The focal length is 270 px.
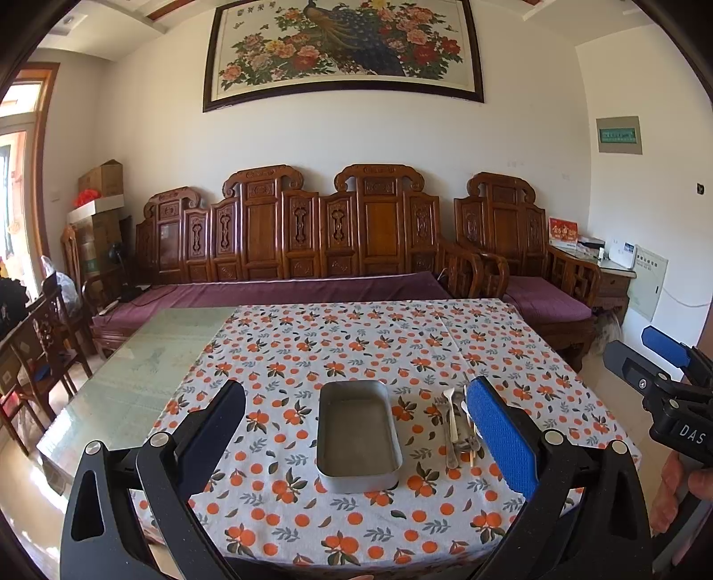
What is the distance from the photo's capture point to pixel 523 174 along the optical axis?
4.766ft

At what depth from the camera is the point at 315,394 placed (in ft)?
1.787

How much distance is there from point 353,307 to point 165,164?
67.53 inches

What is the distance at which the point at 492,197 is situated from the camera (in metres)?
1.482

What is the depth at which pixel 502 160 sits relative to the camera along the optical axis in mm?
1431

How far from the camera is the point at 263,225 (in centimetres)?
152.4

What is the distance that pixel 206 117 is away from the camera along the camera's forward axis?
1.295m

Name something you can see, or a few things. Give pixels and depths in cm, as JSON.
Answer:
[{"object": "utensils", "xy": [453, 426], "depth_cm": 44.3}, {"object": "empty grey metal tray", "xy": [357, 435], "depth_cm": 44.4}, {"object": "orange-patterned tablecloth", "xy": [356, 338], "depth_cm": 74.4}, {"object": "carved wooden sofa", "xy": [311, 249], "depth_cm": 154.8}]

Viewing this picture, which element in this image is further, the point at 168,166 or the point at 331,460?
the point at 168,166

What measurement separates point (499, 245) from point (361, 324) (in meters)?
1.221

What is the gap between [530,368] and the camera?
579 mm

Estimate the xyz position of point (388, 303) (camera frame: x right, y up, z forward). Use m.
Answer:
(0.113, 0.000, 0.948)

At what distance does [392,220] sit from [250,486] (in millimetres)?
1461

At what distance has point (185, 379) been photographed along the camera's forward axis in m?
0.565

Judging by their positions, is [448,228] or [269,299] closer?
[269,299]

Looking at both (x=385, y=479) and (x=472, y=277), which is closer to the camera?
(x=385, y=479)

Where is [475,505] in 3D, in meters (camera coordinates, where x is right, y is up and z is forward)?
(0.177, -0.298, 0.295)

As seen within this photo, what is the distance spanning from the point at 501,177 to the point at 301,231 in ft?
4.311
